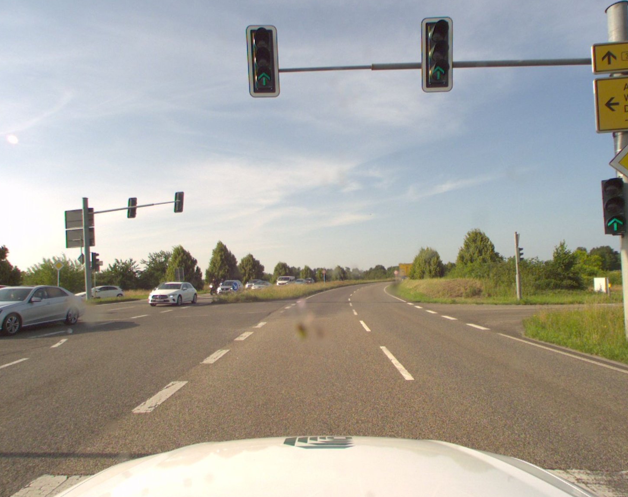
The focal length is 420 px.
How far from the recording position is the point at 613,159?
8.83 m

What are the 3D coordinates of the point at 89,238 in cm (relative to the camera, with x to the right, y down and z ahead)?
(-1577, -67, 2944)

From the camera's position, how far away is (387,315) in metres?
17.6

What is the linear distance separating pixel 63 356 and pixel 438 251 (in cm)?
5710

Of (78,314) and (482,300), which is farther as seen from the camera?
(482,300)

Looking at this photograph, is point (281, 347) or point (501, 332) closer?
point (281, 347)

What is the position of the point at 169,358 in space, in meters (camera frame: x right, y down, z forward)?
(-2.86, 2.16, 8.17)

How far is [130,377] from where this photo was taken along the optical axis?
6533mm

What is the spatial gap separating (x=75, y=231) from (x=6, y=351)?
23.2 m

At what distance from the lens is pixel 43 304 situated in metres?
13.5

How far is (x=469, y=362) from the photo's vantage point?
7498mm

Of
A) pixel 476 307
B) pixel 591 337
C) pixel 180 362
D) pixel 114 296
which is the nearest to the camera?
pixel 180 362

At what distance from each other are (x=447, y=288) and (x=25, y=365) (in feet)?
93.7

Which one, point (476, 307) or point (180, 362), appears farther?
point (476, 307)

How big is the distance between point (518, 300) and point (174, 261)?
5544 centimetres

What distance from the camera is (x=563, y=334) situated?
9.86 m

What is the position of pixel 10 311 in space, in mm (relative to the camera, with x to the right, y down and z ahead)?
(-9031, 1858, 12320)

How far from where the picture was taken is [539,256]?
31433 mm

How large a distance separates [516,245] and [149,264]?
69.5 m

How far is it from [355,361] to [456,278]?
2809 centimetres

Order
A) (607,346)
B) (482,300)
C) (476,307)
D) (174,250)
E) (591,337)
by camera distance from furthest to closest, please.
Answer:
(174,250)
(482,300)
(476,307)
(591,337)
(607,346)

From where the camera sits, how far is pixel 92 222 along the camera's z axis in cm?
2957

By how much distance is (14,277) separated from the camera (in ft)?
134
